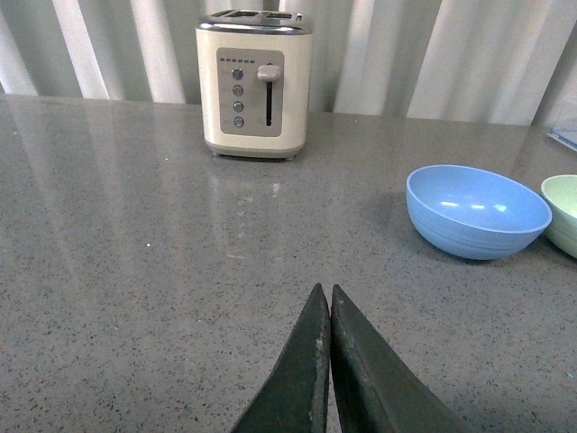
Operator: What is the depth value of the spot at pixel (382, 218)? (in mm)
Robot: 413 millimeters
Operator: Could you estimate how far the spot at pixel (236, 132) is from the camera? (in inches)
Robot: 19.4 inches
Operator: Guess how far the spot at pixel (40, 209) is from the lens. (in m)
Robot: 0.399 meters
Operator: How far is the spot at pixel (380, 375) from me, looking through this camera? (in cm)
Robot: 6.6 centimeters
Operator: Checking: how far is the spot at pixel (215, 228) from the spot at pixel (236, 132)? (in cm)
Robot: 17.1 centimeters
